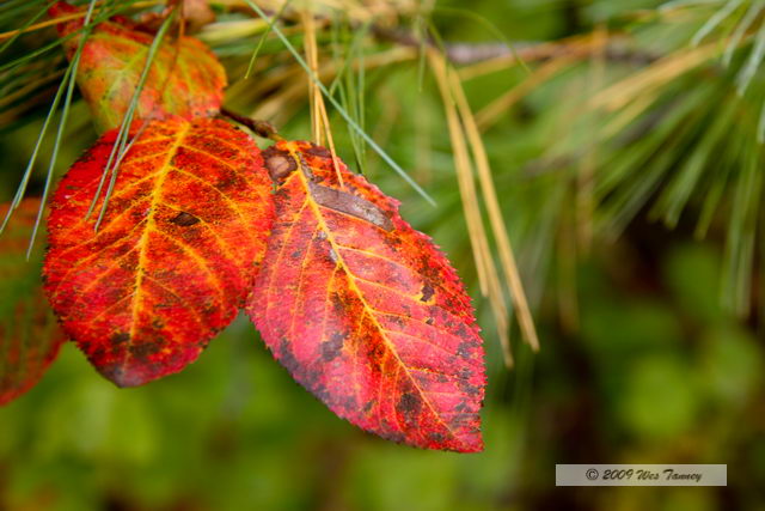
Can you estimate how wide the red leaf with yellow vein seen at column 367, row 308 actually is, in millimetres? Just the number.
34
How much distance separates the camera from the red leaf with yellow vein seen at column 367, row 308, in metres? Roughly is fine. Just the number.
0.16
